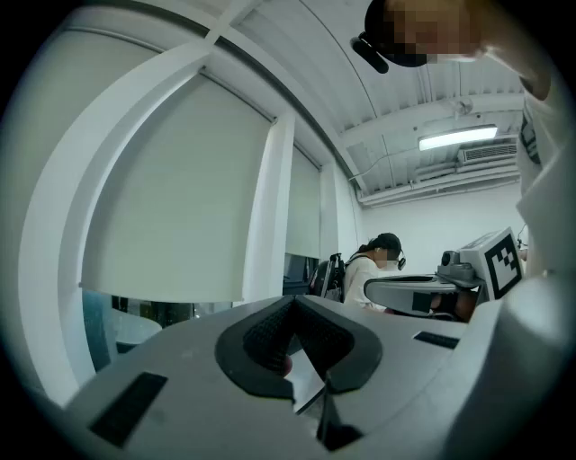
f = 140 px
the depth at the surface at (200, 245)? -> Approximately 23.0 inches.
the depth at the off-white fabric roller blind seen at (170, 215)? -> Approximately 19.4 inches.
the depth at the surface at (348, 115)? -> Approximately 46.8 inches.
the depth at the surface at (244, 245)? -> Approximately 30.0 inches.
